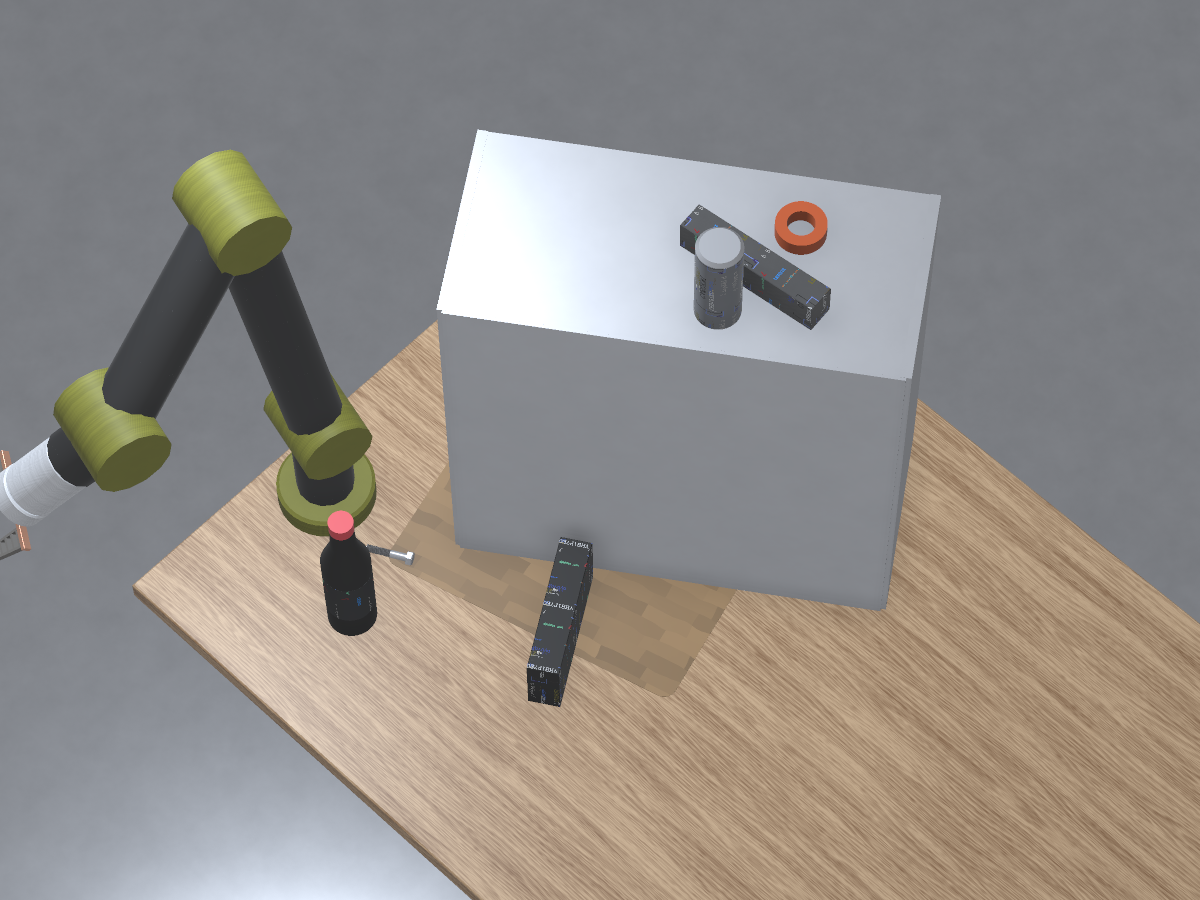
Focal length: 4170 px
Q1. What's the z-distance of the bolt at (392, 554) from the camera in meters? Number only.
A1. 5.04

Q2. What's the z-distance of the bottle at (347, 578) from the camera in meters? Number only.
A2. 4.88

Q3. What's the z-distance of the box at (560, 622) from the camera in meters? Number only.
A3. 4.91

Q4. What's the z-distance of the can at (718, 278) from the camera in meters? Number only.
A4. 4.47

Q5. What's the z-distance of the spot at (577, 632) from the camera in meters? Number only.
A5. 4.98

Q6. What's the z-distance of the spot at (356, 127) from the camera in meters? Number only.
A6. 6.41

